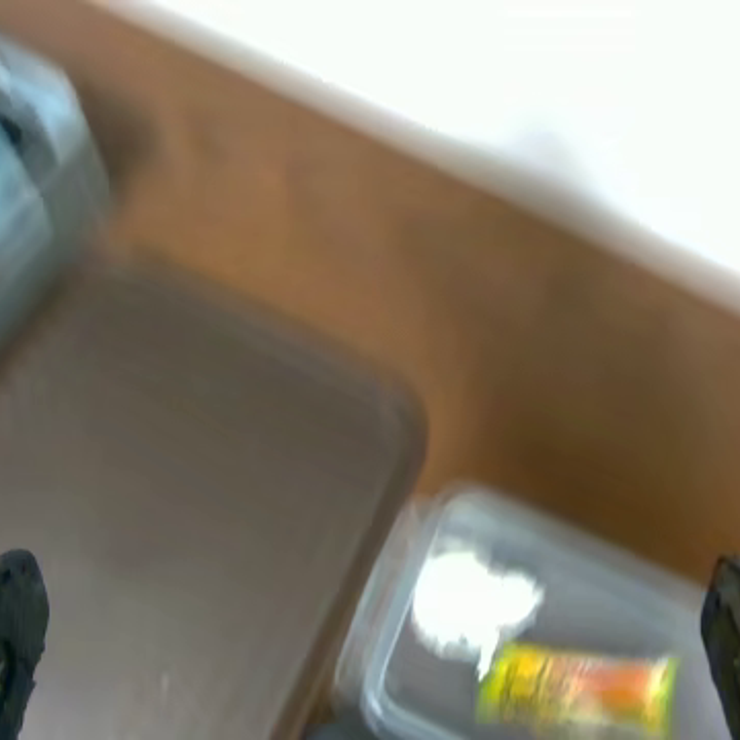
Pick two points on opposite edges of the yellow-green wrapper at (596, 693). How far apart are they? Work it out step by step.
Physical size ~ 12.9 cm
Endpoints: (481, 682), (672, 701)
Apparent size = sqrt((672 - 481)**2 + (701 - 682)**2) = 192 px
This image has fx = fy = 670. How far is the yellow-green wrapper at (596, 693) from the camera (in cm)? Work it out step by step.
Depth = focal length * physical size / apparent size = 670 * 12.9 / 192 = 45.0 cm
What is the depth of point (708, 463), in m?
0.537
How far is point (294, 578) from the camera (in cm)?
44.9
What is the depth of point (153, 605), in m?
0.427
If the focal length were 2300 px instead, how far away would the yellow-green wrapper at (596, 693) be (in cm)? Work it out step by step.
Depth = focal length * physical size / apparent size = 2300 * 12.9 / 192 = 154.5 cm
